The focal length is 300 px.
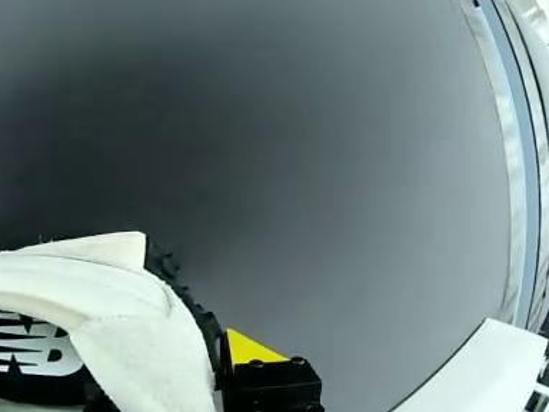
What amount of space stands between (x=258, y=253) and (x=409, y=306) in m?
0.199

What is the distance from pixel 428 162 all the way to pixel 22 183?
1.204 feet

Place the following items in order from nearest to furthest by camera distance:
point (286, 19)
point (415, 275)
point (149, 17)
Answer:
point (149, 17)
point (286, 19)
point (415, 275)

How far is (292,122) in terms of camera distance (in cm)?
22.3

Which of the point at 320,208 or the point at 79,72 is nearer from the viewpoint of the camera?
the point at 79,72

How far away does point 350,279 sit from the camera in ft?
0.832

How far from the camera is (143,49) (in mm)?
173

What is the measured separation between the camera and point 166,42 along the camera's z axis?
18.0cm

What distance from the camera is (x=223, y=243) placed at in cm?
20.2

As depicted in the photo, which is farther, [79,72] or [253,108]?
[253,108]

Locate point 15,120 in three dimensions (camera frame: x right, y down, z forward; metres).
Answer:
(-0.163, -0.059, 0.136)

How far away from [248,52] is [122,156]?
121mm

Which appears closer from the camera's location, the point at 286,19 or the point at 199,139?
the point at 199,139

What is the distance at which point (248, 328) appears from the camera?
0.212m

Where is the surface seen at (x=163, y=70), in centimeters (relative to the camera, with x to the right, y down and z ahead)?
(-7.0, -9.3, 18.0)

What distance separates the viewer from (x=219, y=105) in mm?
198

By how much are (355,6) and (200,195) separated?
0.253 metres

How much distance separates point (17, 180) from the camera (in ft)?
0.455

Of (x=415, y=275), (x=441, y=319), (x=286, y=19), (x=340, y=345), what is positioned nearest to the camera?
(x=286, y=19)

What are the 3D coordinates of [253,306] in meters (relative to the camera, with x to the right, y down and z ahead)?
(-0.013, 0.074, 0.214)

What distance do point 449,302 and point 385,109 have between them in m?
0.260

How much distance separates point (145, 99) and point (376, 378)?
347mm

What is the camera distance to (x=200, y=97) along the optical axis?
0.630ft
